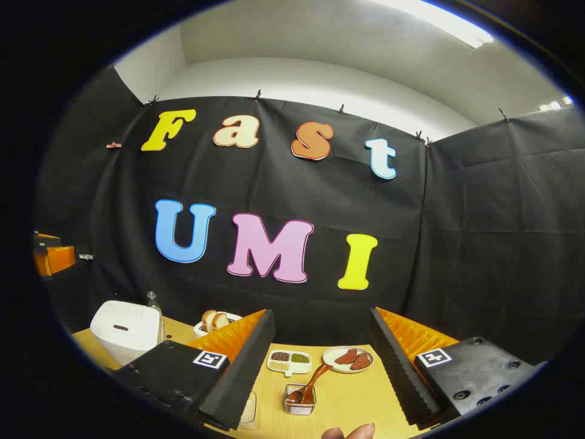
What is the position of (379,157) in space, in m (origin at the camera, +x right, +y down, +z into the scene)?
(0.502, -0.420, 1.011)

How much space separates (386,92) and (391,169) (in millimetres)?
1136

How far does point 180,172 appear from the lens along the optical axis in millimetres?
846

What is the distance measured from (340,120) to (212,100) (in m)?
0.83

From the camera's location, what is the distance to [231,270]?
0.82m

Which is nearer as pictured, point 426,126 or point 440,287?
point 440,287

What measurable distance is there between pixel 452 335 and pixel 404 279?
45.6 cm

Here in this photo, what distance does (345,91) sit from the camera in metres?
1.21

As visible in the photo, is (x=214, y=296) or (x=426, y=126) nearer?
(x=214, y=296)

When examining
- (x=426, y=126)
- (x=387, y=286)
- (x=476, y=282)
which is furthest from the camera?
(x=426, y=126)

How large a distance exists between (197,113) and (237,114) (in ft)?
0.82

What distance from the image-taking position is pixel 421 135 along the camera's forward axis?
4.040ft

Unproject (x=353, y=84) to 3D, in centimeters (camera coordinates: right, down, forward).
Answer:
(46.2, -134.0, 124.6)

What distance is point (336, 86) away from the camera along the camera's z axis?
3.927ft

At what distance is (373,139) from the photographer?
1.04 meters

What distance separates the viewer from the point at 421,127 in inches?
50.40

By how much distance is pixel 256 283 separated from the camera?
0.82 meters

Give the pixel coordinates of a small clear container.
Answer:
(300, 400)
